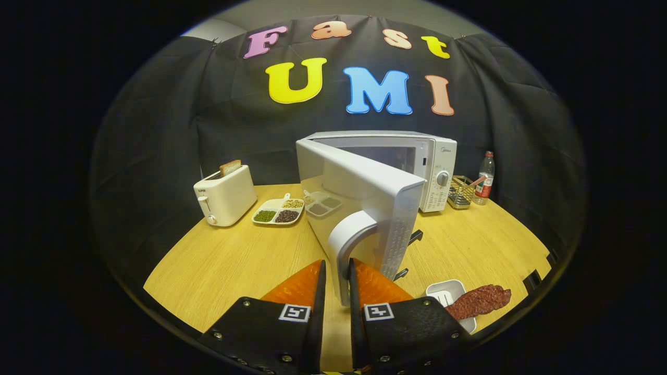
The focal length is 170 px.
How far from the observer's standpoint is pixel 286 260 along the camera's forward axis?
1.050 feet

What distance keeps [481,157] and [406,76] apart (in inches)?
27.09

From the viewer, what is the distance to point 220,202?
400mm

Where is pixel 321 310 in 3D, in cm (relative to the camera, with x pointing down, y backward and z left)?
(7.3, -7.1, 0.9)

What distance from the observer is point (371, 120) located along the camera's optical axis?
731 millimetres

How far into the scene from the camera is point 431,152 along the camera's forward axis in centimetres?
36.6

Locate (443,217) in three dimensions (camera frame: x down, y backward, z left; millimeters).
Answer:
(80, -424, -308)

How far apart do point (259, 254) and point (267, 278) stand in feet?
0.27

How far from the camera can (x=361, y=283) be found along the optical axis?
0.10 m

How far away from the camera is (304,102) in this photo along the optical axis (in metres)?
0.69

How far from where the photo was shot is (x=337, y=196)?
0.18 meters

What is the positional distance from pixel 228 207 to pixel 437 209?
613 millimetres

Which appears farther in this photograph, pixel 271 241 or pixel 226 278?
pixel 271 241

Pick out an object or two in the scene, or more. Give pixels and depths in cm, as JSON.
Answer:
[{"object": "door handle", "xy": [348, 245], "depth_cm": 11.7}, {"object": "microwave", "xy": [417, 161], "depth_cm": 39.9}]

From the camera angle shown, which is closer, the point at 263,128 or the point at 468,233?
the point at 468,233

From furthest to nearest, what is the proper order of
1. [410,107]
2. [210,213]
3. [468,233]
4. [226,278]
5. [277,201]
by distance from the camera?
[410,107] → [277,201] → [210,213] → [468,233] → [226,278]

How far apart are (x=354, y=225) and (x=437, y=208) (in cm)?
41.7

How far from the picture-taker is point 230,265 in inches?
11.38
